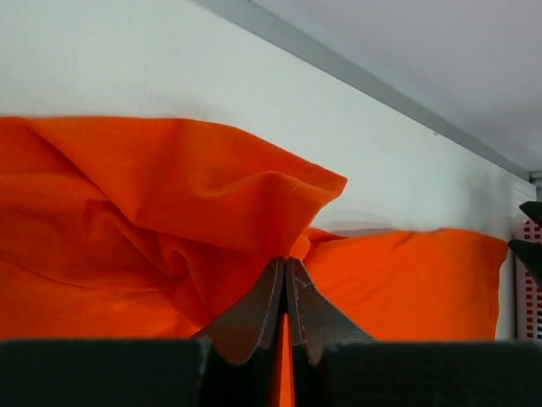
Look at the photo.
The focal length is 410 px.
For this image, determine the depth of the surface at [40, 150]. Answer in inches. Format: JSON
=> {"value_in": 6.4}
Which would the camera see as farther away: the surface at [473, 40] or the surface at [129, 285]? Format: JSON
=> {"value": "surface at [473, 40]"}
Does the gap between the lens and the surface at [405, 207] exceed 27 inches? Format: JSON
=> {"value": false}
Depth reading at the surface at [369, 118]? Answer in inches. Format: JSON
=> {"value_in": 13.4}
